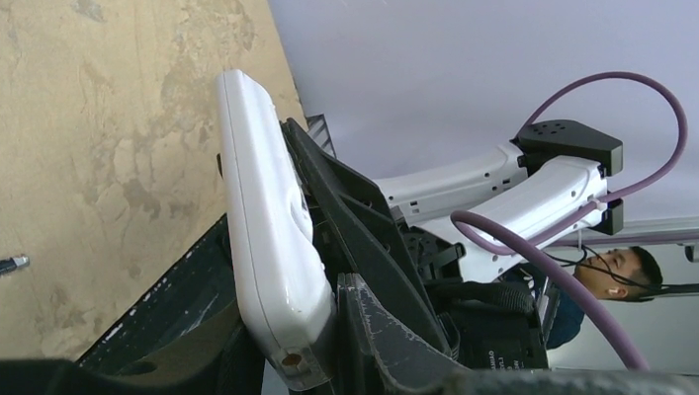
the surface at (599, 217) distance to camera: 429 mm.
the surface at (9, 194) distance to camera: 293 mm.
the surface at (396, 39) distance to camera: 707 mm.
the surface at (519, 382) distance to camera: 34 mm.
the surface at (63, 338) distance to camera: 316 mm.
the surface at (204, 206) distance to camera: 486 mm.
